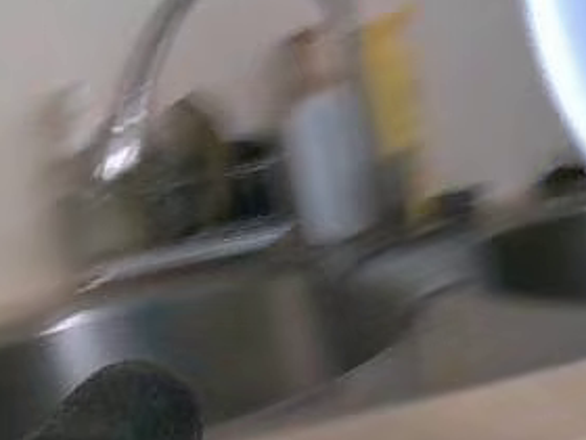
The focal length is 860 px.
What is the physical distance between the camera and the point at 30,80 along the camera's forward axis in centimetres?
83.2

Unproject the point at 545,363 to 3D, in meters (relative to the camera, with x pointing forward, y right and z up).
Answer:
(0.352, 0.108, -0.061)

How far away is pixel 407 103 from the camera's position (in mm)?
799

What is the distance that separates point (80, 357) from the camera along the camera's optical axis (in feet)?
2.412

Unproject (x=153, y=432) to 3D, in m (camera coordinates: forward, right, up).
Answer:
(0.088, -0.014, -0.022)

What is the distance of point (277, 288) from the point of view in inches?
29.03

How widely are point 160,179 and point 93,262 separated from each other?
0.323 feet

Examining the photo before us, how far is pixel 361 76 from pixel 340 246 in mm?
159

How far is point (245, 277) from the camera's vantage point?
0.758 meters

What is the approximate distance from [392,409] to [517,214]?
0.477 m

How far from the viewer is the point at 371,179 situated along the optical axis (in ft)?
2.384

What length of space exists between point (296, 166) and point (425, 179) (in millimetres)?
127

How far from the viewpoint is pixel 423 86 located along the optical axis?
0.834 m

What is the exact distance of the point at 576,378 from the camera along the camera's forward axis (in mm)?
325

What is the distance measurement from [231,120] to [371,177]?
0.177 metres

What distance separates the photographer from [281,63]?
2.725ft

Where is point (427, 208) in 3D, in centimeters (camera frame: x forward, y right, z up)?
(81.5, 13.0, 1.0)
